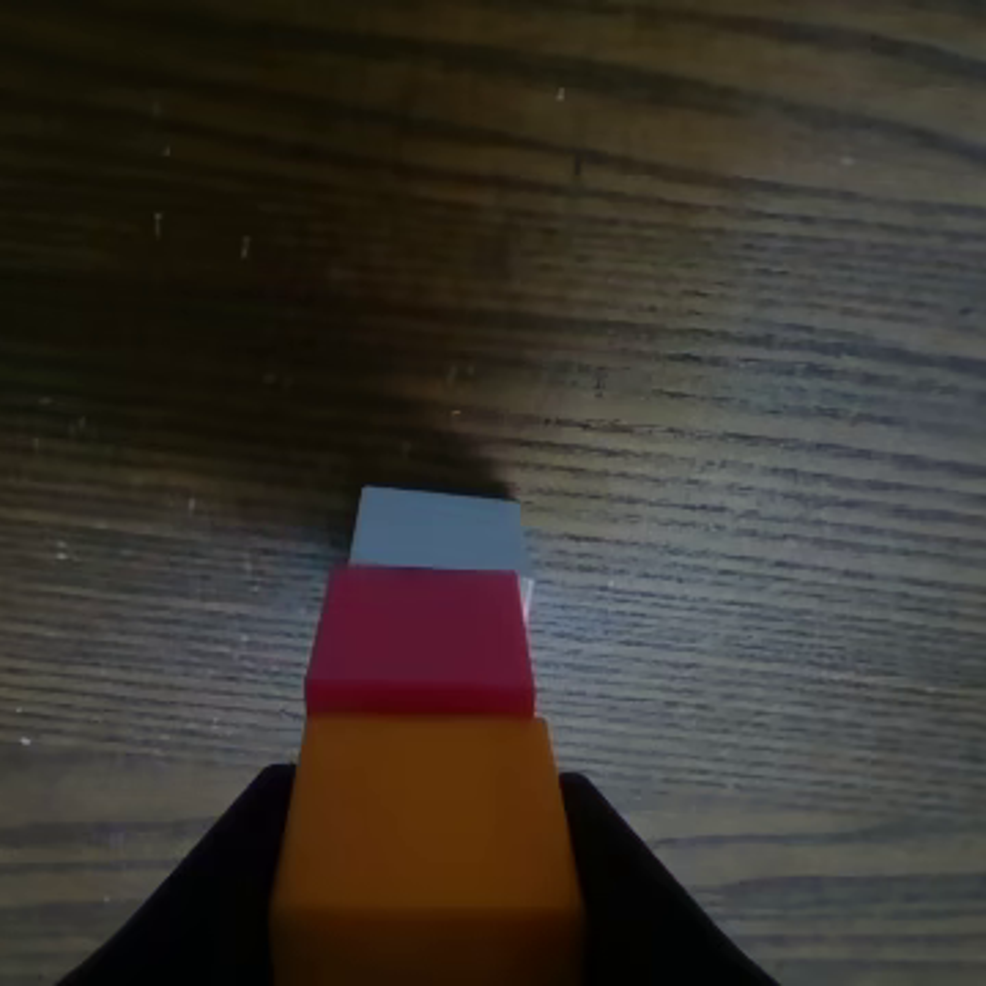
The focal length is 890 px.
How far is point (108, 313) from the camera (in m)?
0.135
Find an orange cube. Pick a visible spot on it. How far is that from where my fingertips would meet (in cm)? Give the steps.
Where the fingertips would meet: at (415, 823), depth: about 9.6 cm
Orange cube: at (423, 877), depth: about 7.3 cm
Ahead = object depth - fingertip depth = 7.3 - 9.6 = -2.3 cm
Right of the fingertips: about 0.1 cm
Down from the fingertips: about -0.4 cm
Straight-line distance = sqrt(ahead^2 + right^2 + down^2) = sqrt((-2.3)^2 + 0.1^2 + (-0.4)^2) = 2.3 cm
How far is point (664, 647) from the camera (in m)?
0.157
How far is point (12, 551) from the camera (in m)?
0.151
